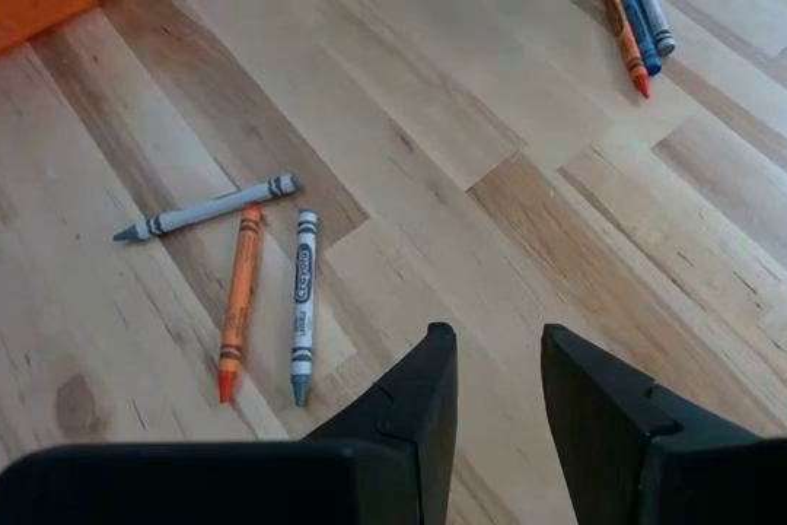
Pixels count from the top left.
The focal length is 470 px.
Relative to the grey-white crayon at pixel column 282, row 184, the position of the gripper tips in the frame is lower.
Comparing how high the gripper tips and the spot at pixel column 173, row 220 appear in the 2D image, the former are lower.
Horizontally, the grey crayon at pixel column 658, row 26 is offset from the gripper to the right.
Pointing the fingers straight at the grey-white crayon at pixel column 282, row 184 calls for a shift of 10.0 cm to the left and 1.0 cm up.
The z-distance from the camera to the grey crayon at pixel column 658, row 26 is 26.8 cm.
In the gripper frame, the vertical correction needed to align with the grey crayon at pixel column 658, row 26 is 8.9 cm up.
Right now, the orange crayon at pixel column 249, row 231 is 16.6 cm from the gripper tips.
